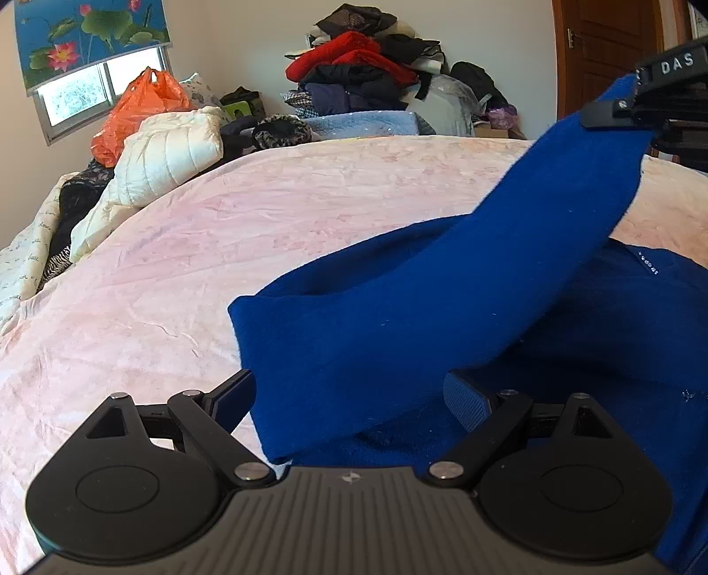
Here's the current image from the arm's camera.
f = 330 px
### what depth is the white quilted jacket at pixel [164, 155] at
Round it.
Measured from the camera, the white quilted jacket at pixel [164, 155] is 62 centimetres away.

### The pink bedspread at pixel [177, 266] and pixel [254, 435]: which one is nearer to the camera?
Of the pink bedspread at pixel [177, 266] and pixel [254, 435], nearest the camera position is pixel [254, 435].

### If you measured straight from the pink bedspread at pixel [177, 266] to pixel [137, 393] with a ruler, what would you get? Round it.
Taking depth into account, the pink bedspread at pixel [177, 266] and pixel [137, 393] are 19 centimetres apart.

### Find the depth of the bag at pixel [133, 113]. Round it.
The distance between the lens and the bag at pixel [133, 113] is 74 centimetres.

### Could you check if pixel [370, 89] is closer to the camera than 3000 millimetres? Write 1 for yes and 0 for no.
1

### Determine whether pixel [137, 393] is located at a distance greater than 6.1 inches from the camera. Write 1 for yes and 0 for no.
1

